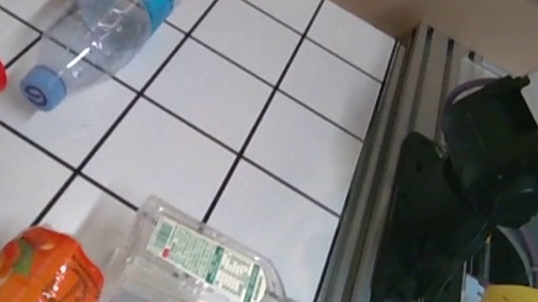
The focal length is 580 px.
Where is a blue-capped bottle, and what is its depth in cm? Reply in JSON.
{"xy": [117, 12], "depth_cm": 45.6}
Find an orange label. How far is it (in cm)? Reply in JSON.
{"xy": [38, 289], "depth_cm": 30.5}
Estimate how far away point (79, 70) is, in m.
0.433
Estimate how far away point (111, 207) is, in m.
0.419
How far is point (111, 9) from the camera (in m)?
0.455
